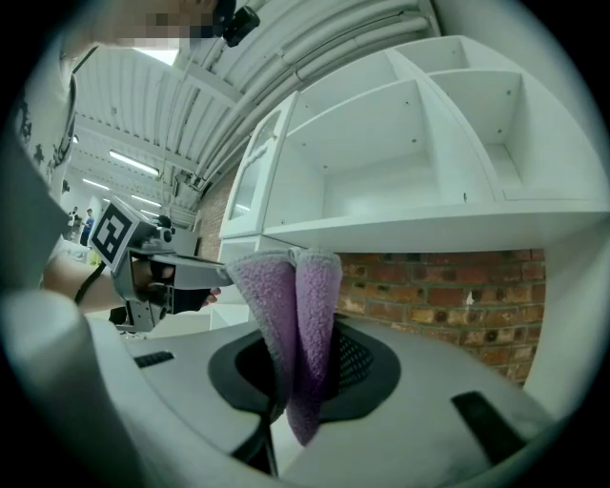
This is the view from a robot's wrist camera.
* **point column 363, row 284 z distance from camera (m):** 0.46
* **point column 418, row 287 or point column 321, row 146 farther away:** point column 321, row 146
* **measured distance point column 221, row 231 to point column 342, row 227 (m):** 0.48
